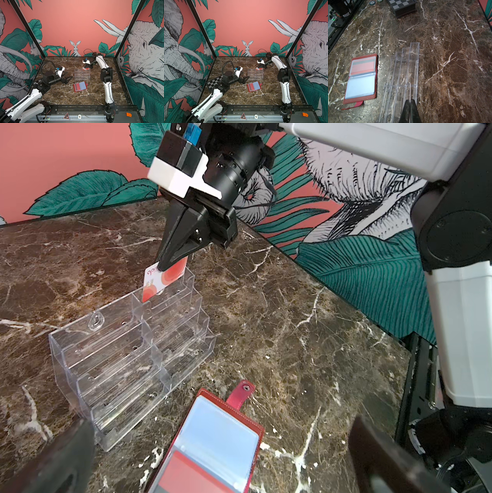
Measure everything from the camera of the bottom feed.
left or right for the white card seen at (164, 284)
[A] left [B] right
A
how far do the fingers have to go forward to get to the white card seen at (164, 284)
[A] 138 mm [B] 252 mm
B
